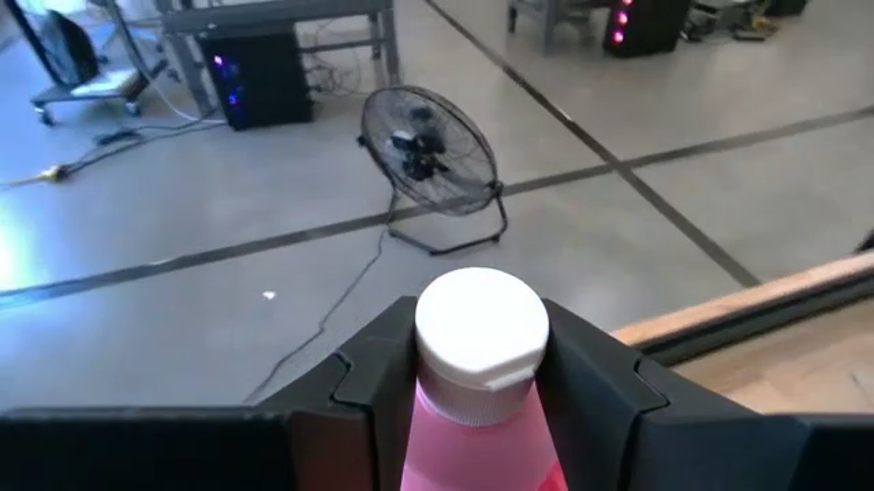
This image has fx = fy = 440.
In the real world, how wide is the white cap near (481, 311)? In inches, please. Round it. That'd be about 1 in.
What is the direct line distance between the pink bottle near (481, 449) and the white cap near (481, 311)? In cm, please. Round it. Estimated: 3 cm.
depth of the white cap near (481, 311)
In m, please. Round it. I'd say 0.09 m.
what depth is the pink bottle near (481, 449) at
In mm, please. Around 94 mm.
